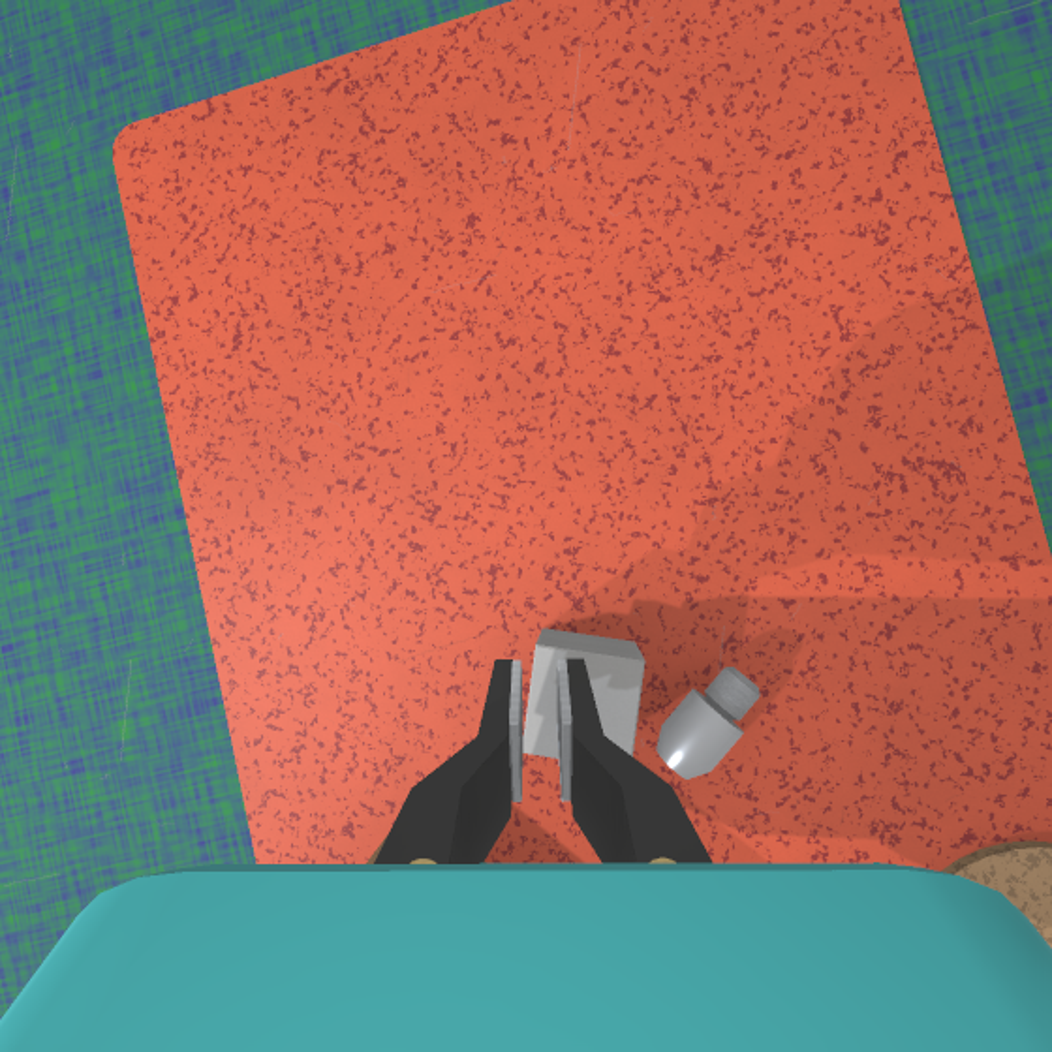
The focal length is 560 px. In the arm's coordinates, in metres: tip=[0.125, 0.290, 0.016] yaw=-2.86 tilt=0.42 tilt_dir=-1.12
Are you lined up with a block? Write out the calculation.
Block: pixel (609, 684)
Going straight down, the gripper lands at: (543, 681)
Gap right in the picture ≈ 0.020 m
Gap up in the picture ≈ 0.000 m
Picture right, in the arm's axes = (cos(yaw), sin(yaw)) = (cos(-2.86), sin(-2.86)) = (-0.961, -0.278)
Picture up, in the arm's axes = (-sin(yaw), cos(yaw)) = (0.278, -0.961)
Move = gap right * picture right + gap up * picture up = 0.020 * (-0.961, -0.278) + 0.000 * (0.278, -0.961) = (-0.019, -0.006) m
Goal = tip + move = (0.125, 0.290) + (-0.019, -0.006) = (0.106, 0.284) m
Distance to move = sqrt((-0.019)^2 + (-0.006)^2) = 0.01992 m
Lined up (within 0.02 m)? 0.01992 < 0.02, so yes
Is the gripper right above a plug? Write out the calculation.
Plug: pixel (707, 724)
Going straight down, the gripper lands at: (543, 681)
Gap right in the picture ≈ 0.050 m
Gap up in the picture ≈ -0.015 m
Picture right, in the arm's axes = (cos(yaw), sin(yaw)) = (cos(-2.86), sin(-2.86)) = (-0.961, -0.278)
Picture up, in the arm's axes = (-sin(yaw), cos(yaw)) = (0.278, -0.961)
Move = gap right * picture right + gap up * picture up = 0.050 * (-0.961, -0.278) + (-0.015) * (0.278, -0.961) = (-0.052, 0.001) m
Goal = tip + move = (0.125, 0.290) + (-0.052, 0.001) = (0.073, 0.291) m
Distance to move = sqrt((-0.052)^2 + 0.001^2) = 0.052 m
Lined up (within 0.02 m)? 0.052 >= 0.02, so no
